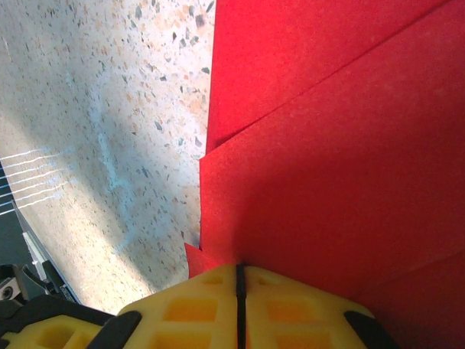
fingertips to the red sheet at (284, 35) ... 3 inches
